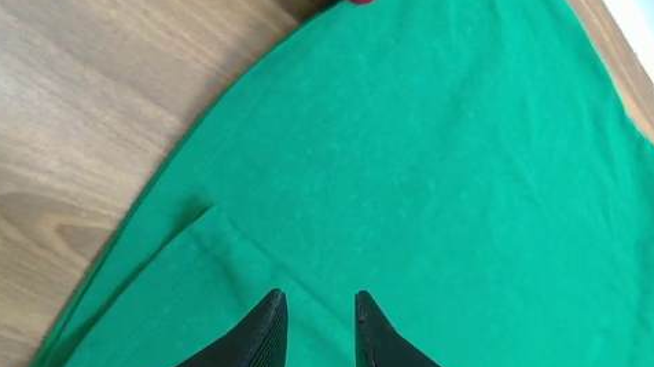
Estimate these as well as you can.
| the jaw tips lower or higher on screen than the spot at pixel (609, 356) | Higher. |
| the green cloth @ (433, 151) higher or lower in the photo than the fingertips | Higher. |
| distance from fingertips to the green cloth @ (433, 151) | 0.18m. |
